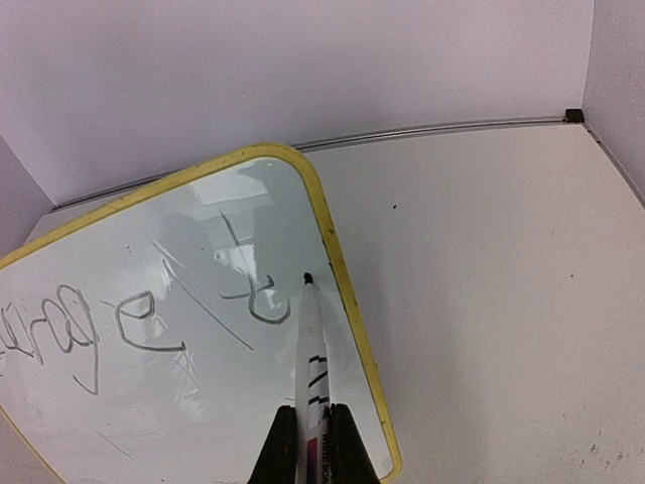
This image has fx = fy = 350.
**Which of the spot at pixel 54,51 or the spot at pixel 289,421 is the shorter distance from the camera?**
spot at pixel 289,421

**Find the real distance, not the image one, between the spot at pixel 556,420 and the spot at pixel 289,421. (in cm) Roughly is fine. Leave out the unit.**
23

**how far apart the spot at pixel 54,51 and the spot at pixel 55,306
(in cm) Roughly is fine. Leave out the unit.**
57

